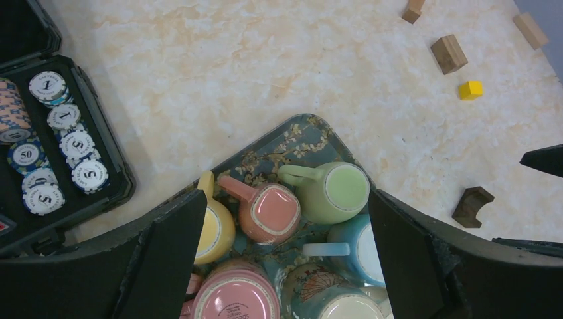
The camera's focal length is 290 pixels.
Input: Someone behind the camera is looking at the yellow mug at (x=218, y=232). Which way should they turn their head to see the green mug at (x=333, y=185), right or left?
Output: right
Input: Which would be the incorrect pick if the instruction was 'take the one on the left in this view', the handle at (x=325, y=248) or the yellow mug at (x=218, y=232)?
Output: the handle
